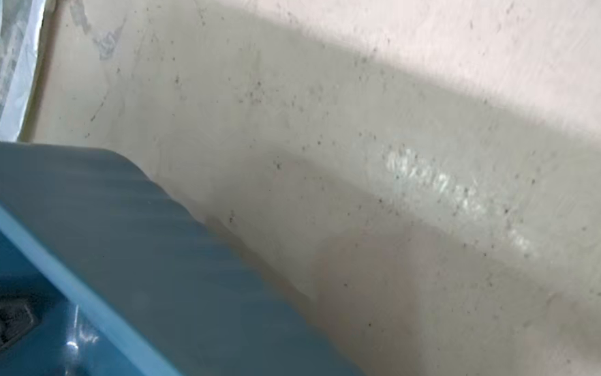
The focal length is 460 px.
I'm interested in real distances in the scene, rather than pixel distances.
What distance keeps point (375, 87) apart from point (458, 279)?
70 millimetres

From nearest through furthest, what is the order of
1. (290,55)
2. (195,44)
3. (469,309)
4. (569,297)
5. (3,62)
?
(569,297) < (469,309) < (290,55) < (195,44) < (3,62)

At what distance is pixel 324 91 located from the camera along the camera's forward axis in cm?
18.4

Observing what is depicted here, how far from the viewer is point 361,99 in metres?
0.172

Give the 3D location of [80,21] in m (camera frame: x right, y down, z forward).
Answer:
(-0.119, -0.086, 0.312)

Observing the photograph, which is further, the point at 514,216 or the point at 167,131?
the point at 167,131

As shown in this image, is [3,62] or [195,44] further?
[3,62]

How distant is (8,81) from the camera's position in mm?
364

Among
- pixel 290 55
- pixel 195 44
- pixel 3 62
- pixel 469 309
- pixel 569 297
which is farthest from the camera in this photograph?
pixel 3 62

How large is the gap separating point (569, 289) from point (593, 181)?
30 mm

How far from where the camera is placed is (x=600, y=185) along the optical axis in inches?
4.48

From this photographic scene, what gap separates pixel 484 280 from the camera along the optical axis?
5.41 inches

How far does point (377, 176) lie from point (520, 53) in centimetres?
6.2

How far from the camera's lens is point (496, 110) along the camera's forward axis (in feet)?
0.446

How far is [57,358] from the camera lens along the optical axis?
277 millimetres

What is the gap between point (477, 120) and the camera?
14.0 centimetres

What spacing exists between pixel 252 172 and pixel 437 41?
3.86 inches

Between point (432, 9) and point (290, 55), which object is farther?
point (290, 55)

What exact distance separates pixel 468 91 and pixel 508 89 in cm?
1.3

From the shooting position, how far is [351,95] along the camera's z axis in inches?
6.90

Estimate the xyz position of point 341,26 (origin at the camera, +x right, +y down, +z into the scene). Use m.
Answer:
(0.017, -0.055, 0.179)

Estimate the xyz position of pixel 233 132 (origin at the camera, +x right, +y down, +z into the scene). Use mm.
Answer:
(-27, -22, 222)

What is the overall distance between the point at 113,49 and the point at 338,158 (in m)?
0.165
